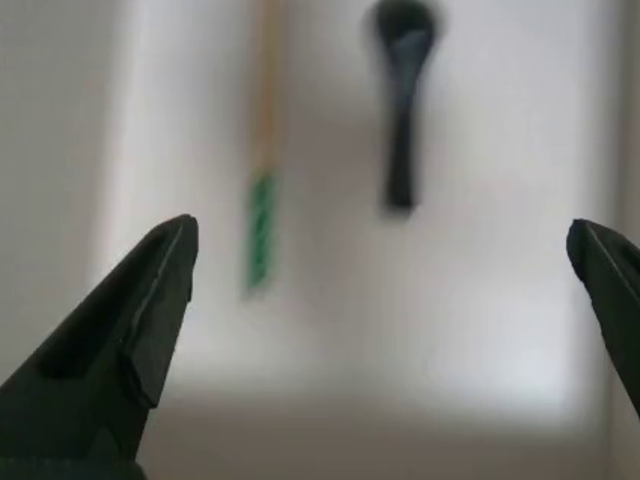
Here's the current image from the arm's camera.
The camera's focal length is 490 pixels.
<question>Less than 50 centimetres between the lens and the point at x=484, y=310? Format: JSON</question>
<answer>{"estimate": true}</answer>
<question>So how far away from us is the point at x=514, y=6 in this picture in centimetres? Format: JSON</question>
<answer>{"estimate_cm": 29.1}</answer>
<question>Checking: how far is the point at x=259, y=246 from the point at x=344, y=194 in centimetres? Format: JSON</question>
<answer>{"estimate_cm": 6.4}</answer>
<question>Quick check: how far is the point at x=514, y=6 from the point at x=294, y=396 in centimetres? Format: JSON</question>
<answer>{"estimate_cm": 27.9}</answer>
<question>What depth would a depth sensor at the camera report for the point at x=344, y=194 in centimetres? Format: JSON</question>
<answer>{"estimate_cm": 32.0}</answer>
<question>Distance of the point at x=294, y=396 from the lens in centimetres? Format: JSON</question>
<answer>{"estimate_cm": 31.6}</answer>
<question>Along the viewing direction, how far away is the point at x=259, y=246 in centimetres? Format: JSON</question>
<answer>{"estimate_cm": 32.0}</answer>
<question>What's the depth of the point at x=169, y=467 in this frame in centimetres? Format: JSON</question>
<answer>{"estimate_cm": 32.0}</answer>
